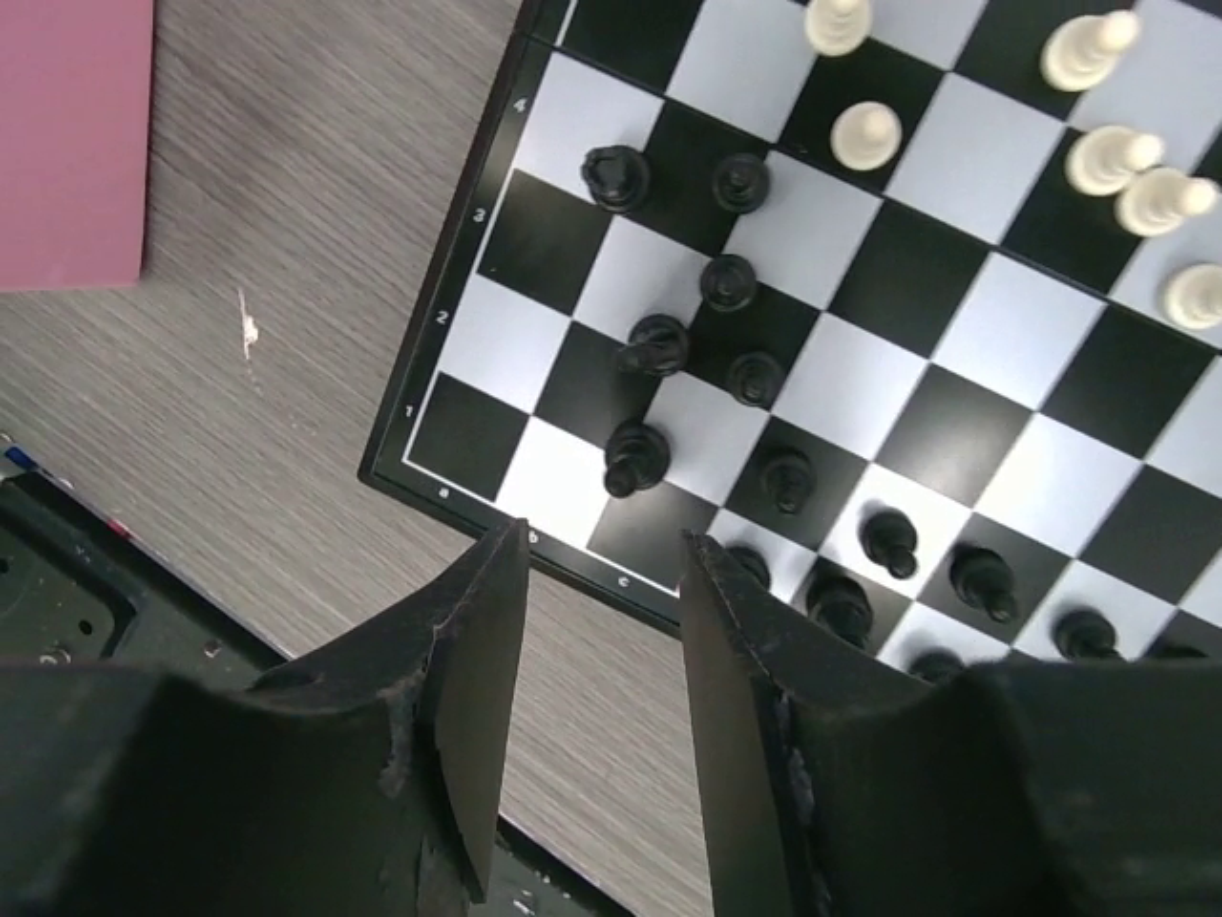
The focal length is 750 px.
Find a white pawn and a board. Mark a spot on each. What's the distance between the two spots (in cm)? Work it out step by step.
White pawn: at (867, 132), depth: about 18.2 cm
Board: at (990, 377), depth: about 19.9 cm
Gap in the image plane: about 7.0 cm
Depth gap = 19.9 - 18.2 = 1.7 cm
Straight-line distance = sqrt(gap in the image plane^2 + depth gap^2) = sqrt(7.0^2 + 1.7^2) = 7.2 cm
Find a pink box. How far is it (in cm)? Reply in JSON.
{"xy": [73, 56], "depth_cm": 20.5}
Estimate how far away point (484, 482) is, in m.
0.23
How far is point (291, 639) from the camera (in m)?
0.28
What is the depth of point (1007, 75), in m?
0.18
